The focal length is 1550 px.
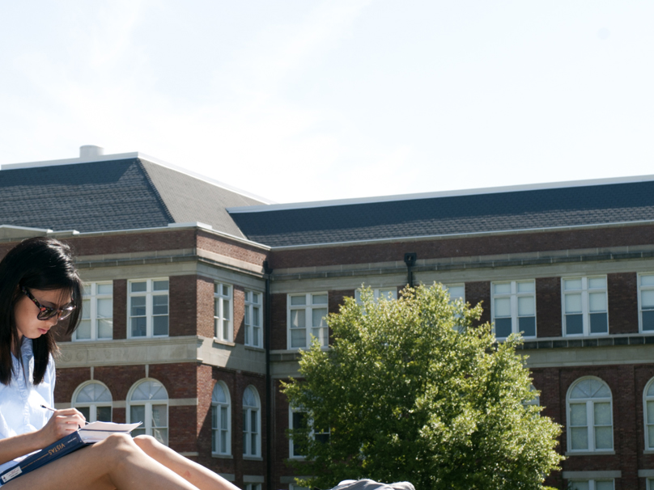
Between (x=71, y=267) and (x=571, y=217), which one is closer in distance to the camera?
(x=71, y=267)

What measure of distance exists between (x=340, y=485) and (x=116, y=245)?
1752 inches

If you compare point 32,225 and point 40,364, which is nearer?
point 40,364

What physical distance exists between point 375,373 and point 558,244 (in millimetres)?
12386

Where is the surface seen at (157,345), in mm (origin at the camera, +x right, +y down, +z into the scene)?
(-5406, 3211, 49263)

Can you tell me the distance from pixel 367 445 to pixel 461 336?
3903 millimetres

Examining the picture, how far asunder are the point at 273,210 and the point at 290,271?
4.13 metres

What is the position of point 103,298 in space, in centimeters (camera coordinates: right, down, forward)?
(-732, 176, 5048)

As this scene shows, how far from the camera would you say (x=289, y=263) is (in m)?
53.3

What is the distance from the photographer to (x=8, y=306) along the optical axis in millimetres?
6194

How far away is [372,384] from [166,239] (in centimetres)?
1196

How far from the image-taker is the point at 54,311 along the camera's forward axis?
20.7 feet

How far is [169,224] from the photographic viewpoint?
50.9m

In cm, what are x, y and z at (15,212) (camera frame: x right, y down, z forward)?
(-1110, -117, 5483)

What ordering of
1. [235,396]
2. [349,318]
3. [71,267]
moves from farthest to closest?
1. [235,396]
2. [349,318]
3. [71,267]

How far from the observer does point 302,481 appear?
4328 cm

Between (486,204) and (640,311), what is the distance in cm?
702

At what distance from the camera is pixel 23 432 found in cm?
637

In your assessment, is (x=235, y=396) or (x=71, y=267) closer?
(x=71, y=267)

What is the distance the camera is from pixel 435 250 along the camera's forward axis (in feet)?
169

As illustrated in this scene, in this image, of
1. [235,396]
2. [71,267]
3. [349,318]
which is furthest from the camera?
[235,396]

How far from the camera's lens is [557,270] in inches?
1984

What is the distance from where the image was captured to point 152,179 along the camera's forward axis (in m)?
53.3
